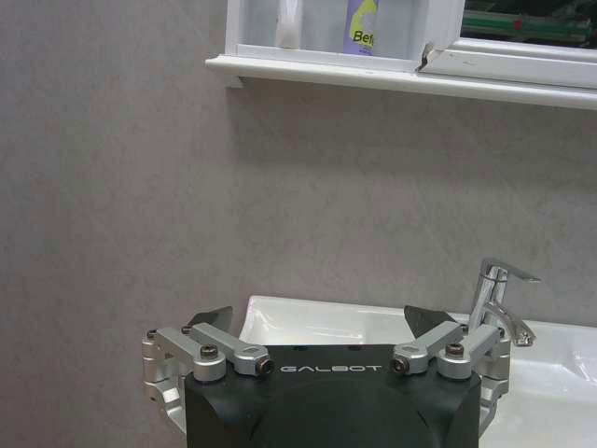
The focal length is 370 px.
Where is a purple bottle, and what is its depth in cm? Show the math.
Pixel: (359, 33)
Opposite edges: (346, 25), (374, 28)
Size in pixels = √((374 - 346)² + (28 - 25)²) = 28 px
Real size ≈ 4.0 cm
Depth = focal length · real size / size in pixels = 370 · 4.0 / 28 = 52.9 cm
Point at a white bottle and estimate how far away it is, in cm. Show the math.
Pixel: (289, 32)
Opposite edges: (278, 23), (301, 24)
Size in pixels = √((301 - 278)² + (24 - 23)²) = 23 px
Real size ≈ 3.3 cm
Depth = focal length · real size / size in pixels = 370 · 3.3 / 23 = 53.1 cm
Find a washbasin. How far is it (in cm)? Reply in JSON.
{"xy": [548, 410], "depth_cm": 56.2}
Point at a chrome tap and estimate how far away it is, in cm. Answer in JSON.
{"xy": [490, 312], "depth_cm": 57.3}
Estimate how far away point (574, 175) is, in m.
0.631
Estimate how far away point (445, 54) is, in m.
0.499
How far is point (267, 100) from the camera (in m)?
0.621
